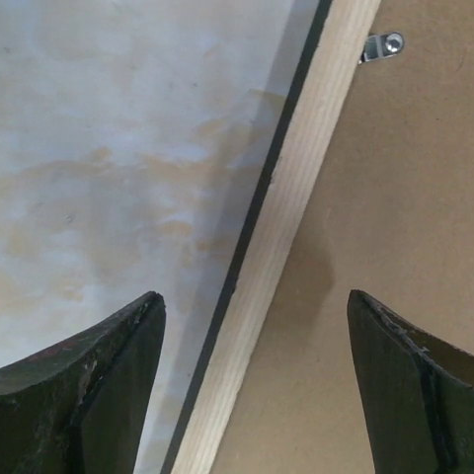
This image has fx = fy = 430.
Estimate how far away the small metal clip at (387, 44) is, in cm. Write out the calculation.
Real size ≈ 1.5 cm
Endpoints: (363, 50), (404, 40)
Size in the image = sqrt((404 - 363)^2 + (50 - 40)^2) = 42 px
Distance = focal length * real size / size in the image = 430 * 1.5 / 42 = 15.4 cm
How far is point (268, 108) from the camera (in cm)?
15.2
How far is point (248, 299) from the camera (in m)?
0.160
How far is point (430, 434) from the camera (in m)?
0.077
